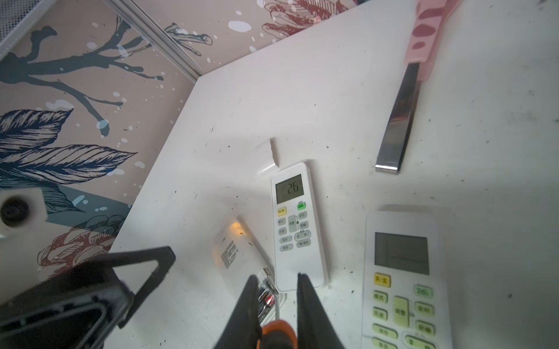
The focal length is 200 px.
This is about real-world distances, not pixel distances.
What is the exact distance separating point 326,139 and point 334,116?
3.4cm

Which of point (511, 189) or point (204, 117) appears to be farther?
point (204, 117)

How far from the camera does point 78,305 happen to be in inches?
4.49

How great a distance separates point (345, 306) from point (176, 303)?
0.25m

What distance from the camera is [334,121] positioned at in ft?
0.87

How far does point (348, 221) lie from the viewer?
203 mm

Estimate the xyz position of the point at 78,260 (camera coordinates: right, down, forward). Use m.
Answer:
(-0.521, 0.217, 0.510)

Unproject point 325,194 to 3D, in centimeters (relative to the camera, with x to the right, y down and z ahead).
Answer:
(5.4, 2.5, 22.9)

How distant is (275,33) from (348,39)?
23.4cm

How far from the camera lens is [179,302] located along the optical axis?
0.954 ft

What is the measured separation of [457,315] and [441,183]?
3.65 inches

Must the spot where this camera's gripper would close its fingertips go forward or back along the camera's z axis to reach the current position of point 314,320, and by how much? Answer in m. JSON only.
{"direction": "back", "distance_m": 0.029}

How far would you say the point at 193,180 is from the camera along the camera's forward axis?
1.343 ft

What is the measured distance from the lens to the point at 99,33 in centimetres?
51.2

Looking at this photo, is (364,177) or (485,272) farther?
(364,177)

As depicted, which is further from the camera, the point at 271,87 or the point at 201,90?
the point at 201,90

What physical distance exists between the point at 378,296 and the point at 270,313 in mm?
114

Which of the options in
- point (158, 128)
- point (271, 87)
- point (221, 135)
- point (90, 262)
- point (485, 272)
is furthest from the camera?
point (158, 128)

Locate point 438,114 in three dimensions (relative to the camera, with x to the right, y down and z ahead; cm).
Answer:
(15.9, -5.3, 19.5)

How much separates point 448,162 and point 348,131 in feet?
0.34

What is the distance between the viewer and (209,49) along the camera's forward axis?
0.60 m

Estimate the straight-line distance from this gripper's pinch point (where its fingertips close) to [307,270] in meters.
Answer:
0.11

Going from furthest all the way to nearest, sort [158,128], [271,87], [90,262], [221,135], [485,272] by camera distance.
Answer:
[158,128]
[221,135]
[271,87]
[90,262]
[485,272]

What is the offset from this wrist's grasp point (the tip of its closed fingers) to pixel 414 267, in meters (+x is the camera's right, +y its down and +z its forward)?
(0.102, 0.016, 0.051)

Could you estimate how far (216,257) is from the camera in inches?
10.30

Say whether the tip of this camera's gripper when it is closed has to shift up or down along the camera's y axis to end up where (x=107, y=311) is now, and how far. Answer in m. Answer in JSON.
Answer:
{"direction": "down", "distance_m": 0.028}

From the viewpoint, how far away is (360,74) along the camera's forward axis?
0.27 m
